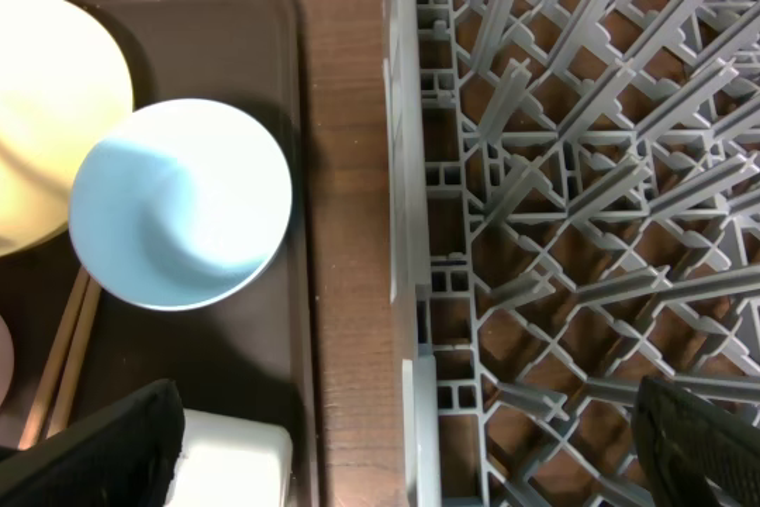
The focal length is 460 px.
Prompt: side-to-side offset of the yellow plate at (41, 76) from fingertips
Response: 9.5 in to the left

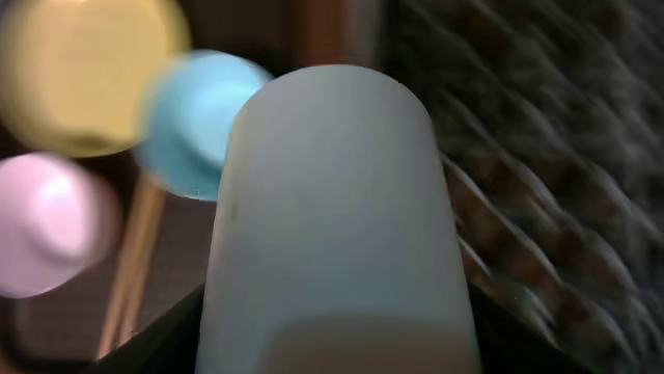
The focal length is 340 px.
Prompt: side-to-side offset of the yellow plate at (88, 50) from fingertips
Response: 9.5 in to the left

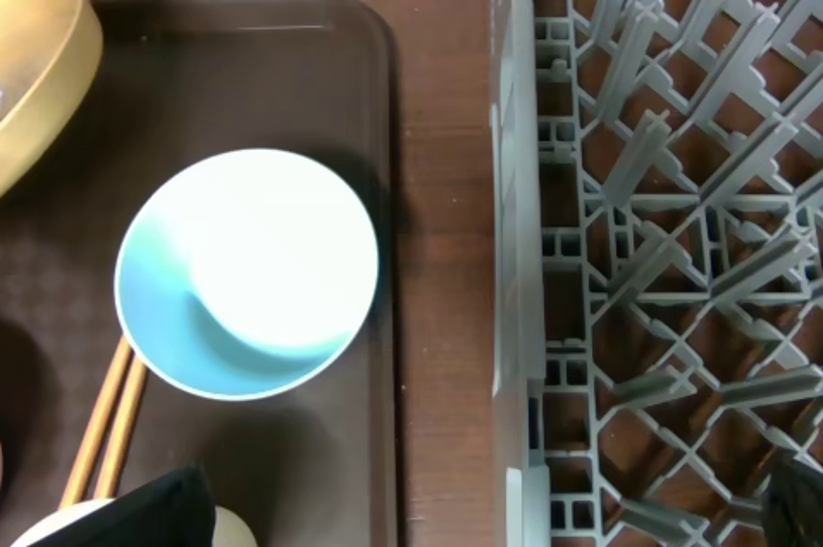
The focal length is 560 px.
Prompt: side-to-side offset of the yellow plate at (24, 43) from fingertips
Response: 9.9 in to the left

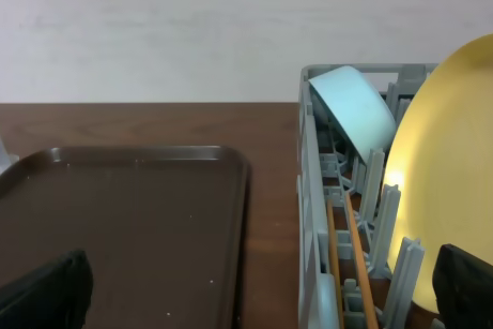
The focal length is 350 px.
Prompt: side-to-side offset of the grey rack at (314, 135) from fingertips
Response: 1.9 in to the right

